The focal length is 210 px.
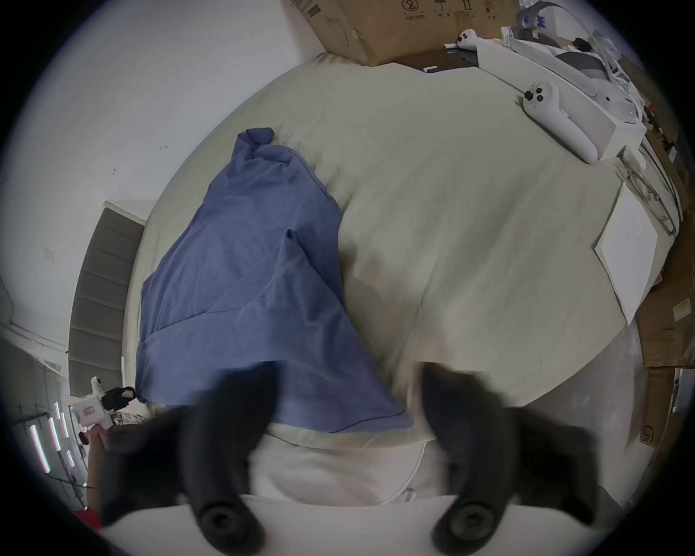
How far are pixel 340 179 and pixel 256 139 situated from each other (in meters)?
0.231

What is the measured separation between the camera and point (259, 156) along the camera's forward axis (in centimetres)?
28.0

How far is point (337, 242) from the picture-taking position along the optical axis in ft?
0.602

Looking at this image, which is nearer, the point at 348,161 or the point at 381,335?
the point at 381,335

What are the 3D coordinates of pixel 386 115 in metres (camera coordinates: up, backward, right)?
(0.220, -0.218, 0.053)

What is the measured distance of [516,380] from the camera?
0.326ft

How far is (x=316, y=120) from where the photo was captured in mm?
276

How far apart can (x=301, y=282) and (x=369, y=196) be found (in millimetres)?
103

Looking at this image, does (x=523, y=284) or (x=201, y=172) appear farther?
(x=201, y=172)

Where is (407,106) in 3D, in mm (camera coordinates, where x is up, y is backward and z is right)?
(234, -209, 82)

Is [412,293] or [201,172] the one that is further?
[201,172]

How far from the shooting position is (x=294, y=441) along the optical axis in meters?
0.159

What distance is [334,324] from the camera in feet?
0.482

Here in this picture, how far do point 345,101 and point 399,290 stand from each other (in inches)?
13.33

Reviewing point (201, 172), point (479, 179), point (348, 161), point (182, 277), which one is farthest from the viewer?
point (201, 172)

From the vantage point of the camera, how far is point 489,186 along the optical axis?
0.467 ft

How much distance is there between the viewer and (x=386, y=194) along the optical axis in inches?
7.09

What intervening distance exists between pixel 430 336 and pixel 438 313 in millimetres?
17

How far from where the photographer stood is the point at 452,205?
0.501 feet

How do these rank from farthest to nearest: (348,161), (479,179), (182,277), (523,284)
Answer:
(182,277)
(348,161)
(479,179)
(523,284)

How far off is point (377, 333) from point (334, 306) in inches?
1.51

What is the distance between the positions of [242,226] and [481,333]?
0.960ft

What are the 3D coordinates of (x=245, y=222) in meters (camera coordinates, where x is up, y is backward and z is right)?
(0.076, -0.252, -0.138)
